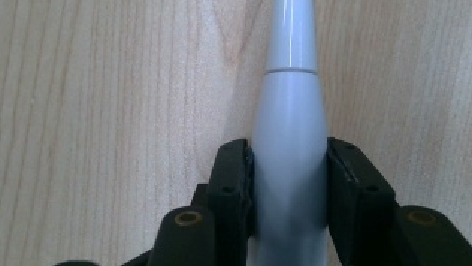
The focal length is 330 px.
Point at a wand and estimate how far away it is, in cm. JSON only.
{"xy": [293, 81], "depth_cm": 8.4}
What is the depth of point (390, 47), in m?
0.108
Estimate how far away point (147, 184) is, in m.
0.111
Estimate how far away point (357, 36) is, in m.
0.108
